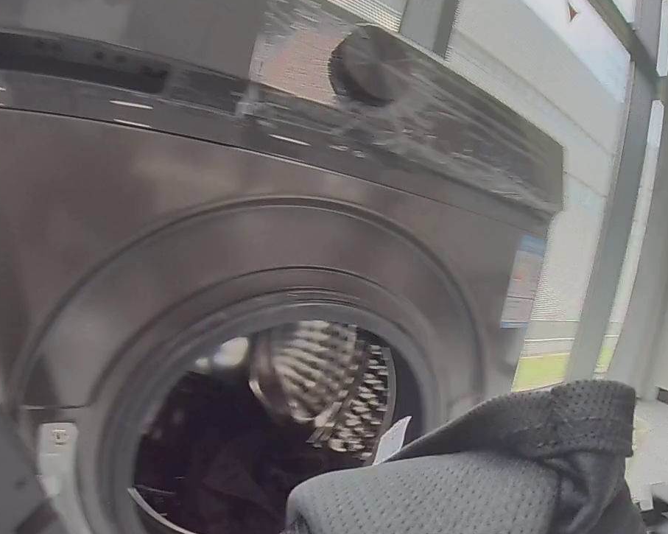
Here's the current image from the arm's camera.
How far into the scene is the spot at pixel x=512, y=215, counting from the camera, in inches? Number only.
14.4

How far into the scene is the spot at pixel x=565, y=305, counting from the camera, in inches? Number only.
67.3

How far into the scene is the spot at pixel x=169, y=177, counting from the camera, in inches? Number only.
8.8

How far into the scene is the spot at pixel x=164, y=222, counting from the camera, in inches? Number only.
9.0

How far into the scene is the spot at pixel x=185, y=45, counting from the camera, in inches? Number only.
8.0

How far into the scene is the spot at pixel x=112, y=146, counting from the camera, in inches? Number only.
8.0

